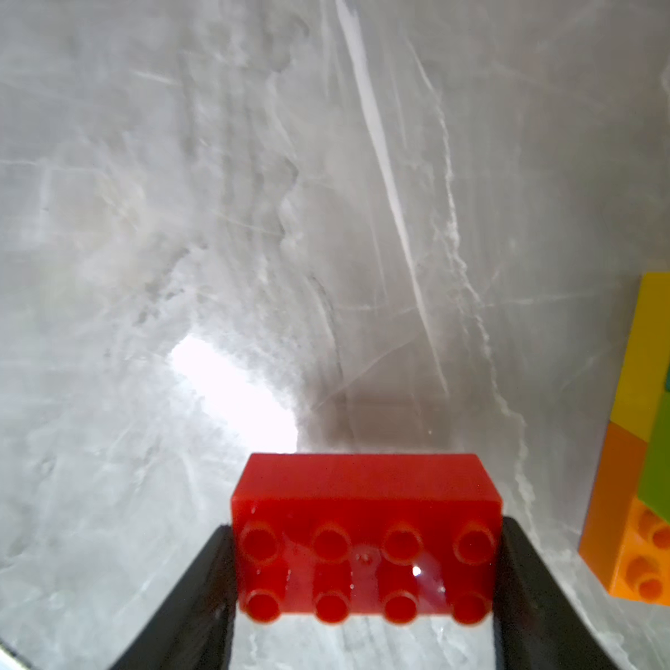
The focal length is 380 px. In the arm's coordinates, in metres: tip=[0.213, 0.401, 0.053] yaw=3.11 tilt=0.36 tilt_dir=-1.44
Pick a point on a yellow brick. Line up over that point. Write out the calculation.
Yellow brick: at (665, 287)
Going straight down, the gripper lands at: (342, 548)
Offset right in the picture ≈ 0.095 m
Offset up in the picture ≈ 0.063 m
Picture right, in the arm's axes = (cos(yaw), sin(yaw)) = (cos(3.11), sin(3.11)) = (-1.000, 0.032)
Picture up, in the arm's axes = (-sin(yaw), cos(yaw)) = (-0.032, -1.000)
Move = offset right × picture right + offset up × picture up = 0.095 × (-1.000, 0.032) + 0.063 × (-0.032, -1.000) = (-0.097, -0.060) m
New position = tip + move = (0.213, 0.401) + (-0.097, -0.060) = (0.116, 0.341) m
Distance to move = √((-0.097)² + (-0.060)²) = 0.114 m
Lined up already (within 0.02 m)? 0.114 ≥ 0.02, so no
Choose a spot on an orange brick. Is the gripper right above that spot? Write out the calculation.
Orange brick: at (657, 568)
Going straight down, the gripper lands at: (342, 548)
Offset right in the picture ≈ 0.098 m
Offset up in the picture ≈ -0.019 m
Picture right, in the arm's axes = (cos(yaw), sin(yaw)) = (cos(3.11), sin(3.11)) = (-1.000, 0.032)
Picture up, in the arm's axes = (-sin(yaw), cos(yaw)) = (-0.032, -1.000)
Move = offset right × picture right + offset up × picture up = 0.098 × (-1.000, 0.032) + (-0.019) × (-0.032, -1.000) = (-0.097, 0.022) m
New position = tip + move = (0.213, 0.401) + (-0.097, 0.022) = (0.116, 0.423) m
Distance to move = √((-0.097)² + 0.022²) = 0.099 m
Lined up (within 0.02 m)? 0.099 ≥ 0.02, so no
